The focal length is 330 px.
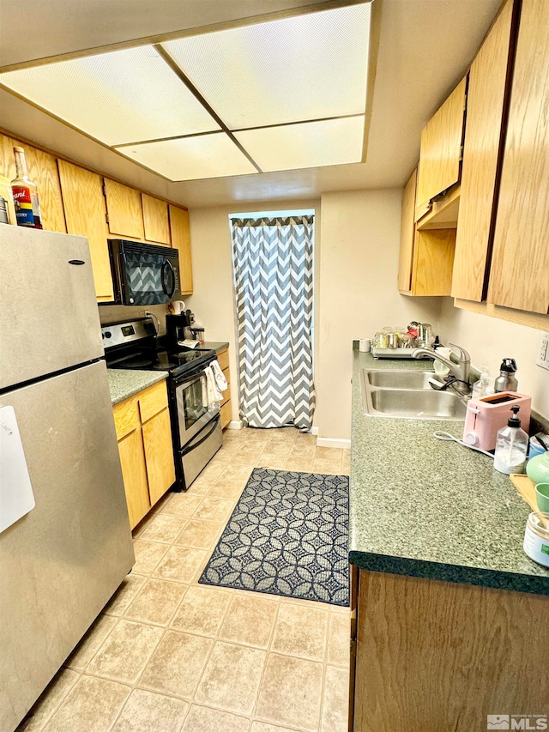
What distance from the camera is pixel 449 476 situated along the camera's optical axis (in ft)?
3.24

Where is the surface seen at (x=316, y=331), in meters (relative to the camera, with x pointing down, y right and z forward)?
(-0.34, 0.41, 3.26)

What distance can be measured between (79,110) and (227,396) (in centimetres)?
252

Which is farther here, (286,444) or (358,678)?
(286,444)

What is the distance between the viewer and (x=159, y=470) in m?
2.24

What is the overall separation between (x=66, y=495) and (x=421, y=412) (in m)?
1.71

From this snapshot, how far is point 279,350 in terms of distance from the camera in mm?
3334

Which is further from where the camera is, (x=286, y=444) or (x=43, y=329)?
(x=286, y=444)

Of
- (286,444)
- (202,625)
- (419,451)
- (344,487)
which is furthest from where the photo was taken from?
(286,444)

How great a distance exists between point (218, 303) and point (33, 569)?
2597mm

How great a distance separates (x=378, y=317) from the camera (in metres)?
2.88

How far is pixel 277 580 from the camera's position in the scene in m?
1.74

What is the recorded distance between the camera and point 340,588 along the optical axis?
1.68 metres

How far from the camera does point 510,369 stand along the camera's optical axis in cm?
118

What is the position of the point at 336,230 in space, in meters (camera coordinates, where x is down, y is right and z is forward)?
(-1.14, 0.52, 2.80)

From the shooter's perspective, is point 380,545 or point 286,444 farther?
point 286,444

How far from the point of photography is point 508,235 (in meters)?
0.77

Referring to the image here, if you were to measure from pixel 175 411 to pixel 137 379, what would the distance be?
0.39 meters

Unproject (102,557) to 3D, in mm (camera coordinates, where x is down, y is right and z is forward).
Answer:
(867, -779, 1511)

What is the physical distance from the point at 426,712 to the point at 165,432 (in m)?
1.92

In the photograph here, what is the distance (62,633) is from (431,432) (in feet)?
5.32

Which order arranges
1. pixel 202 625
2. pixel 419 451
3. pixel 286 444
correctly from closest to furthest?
1. pixel 419 451
2. pixel 202 625
3. pixel 286 444

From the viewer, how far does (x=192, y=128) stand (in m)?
1.50
